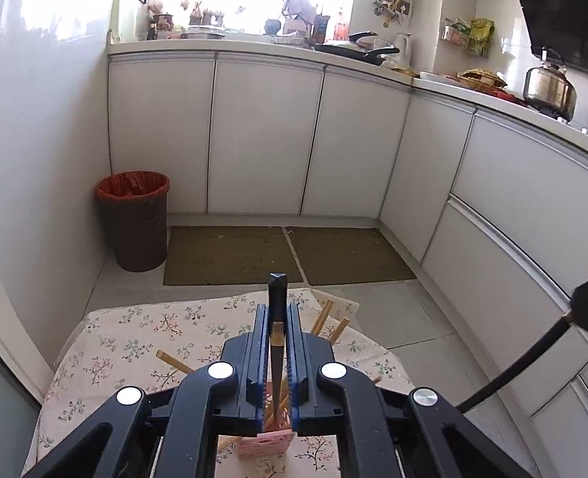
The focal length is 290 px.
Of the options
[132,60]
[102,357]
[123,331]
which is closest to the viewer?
[102,357]

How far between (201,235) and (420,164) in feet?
3.105

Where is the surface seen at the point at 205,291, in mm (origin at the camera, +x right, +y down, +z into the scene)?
(-289, 172, 928)

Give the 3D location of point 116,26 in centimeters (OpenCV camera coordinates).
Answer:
(-61.0, -75.2, 68.7)

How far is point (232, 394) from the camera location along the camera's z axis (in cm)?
7.2

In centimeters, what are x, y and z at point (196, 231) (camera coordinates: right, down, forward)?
(-41.5, -3.2, 120.5)

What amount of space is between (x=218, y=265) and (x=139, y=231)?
316mm

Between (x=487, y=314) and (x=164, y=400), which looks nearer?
(x=164, y=400)

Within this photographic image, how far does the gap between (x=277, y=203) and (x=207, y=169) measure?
33.4 cm

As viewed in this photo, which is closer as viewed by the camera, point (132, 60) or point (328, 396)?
point (328, 396)

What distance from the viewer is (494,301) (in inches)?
28.89

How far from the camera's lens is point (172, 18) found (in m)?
1.112

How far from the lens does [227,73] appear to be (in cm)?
90.1

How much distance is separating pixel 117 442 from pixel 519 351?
3.057ft

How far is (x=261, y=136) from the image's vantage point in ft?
3.491

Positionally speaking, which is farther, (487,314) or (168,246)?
(168,246)

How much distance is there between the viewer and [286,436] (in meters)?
0.280

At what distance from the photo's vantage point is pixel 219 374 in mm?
75

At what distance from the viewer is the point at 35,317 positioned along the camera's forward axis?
449mm

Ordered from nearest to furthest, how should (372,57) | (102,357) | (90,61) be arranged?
(102,357) < (90,61) < (372,57)

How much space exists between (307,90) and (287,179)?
0.374 m

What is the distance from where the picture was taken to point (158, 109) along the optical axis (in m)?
0.905

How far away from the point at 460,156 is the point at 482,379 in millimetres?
754
